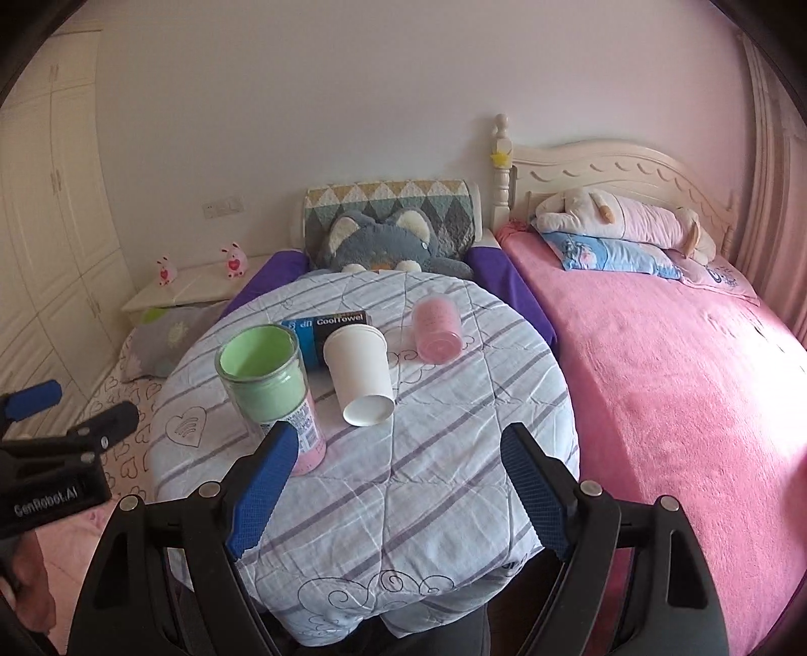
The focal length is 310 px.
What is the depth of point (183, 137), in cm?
102.1
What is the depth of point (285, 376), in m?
0.207
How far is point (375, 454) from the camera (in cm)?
28.7
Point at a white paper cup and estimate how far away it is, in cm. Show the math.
Location: (354, 351)
Edges: (351, 324), (365, 426)
Apparent size = √((365 - 351)² + (426 - 324)²) = 103 px
Physical size ≈ 11.0 cm
Distance from the camera = focal length × physical size / apparent size = 310 × 11.0 / 103 = 33.1 cm
